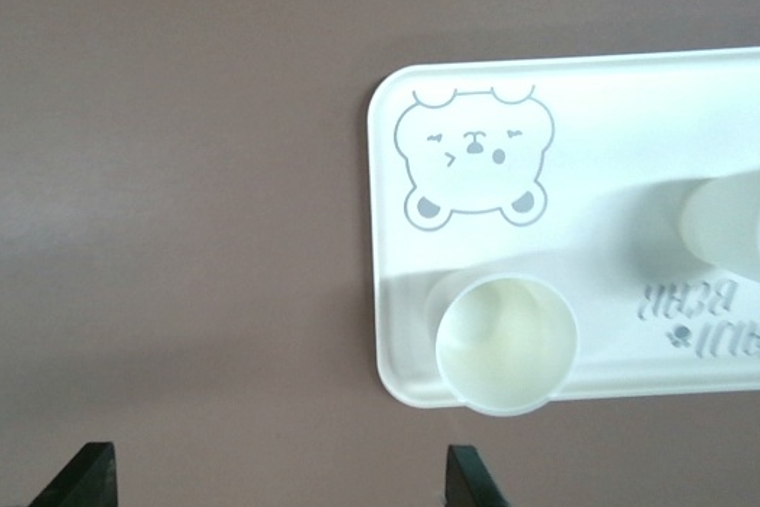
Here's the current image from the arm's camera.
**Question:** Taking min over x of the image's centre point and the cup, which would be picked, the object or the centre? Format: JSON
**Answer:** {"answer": "the centre"}

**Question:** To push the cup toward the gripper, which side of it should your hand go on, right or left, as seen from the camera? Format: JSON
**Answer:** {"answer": "right"}

